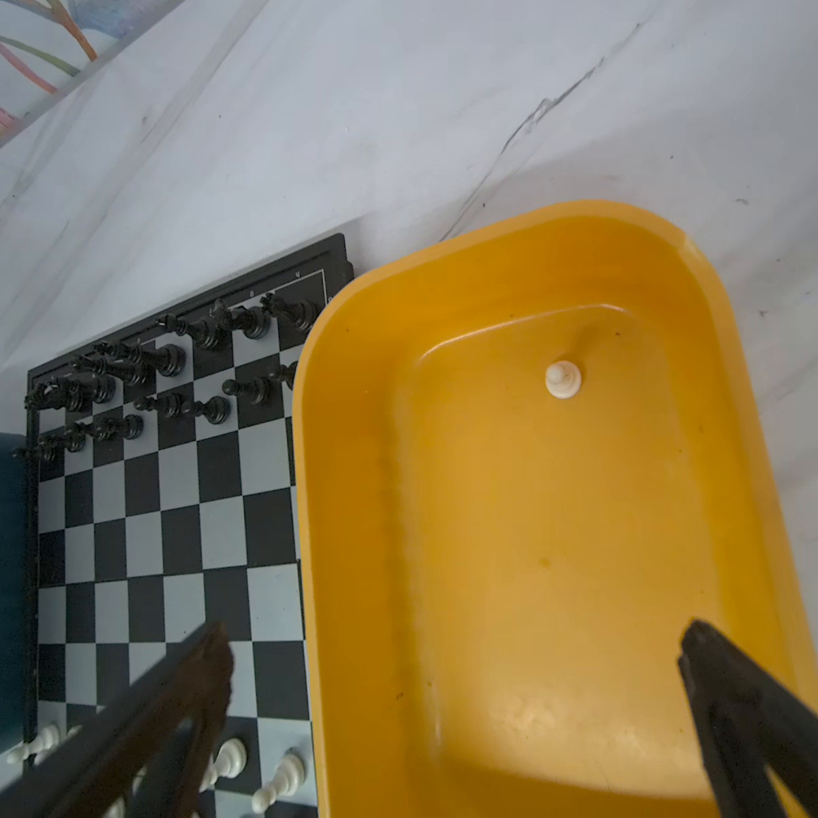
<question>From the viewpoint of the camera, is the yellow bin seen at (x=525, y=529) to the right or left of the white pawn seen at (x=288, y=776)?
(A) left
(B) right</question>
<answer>(B)</answer>
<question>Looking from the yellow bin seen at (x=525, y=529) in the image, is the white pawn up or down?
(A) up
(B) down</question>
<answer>(B)</answer>
